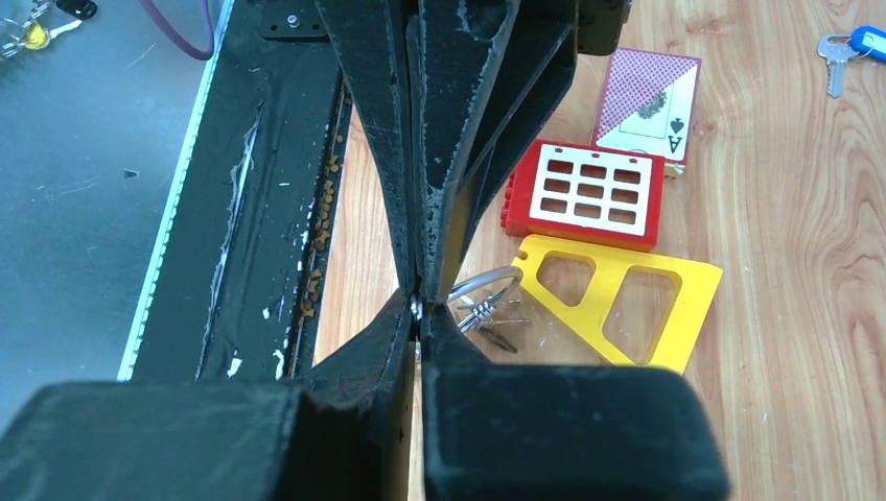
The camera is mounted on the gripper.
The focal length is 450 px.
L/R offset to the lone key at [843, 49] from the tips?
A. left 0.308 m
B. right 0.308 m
B. right 0.308 m
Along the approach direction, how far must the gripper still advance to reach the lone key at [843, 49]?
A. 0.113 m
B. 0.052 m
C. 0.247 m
C. 0.247 m
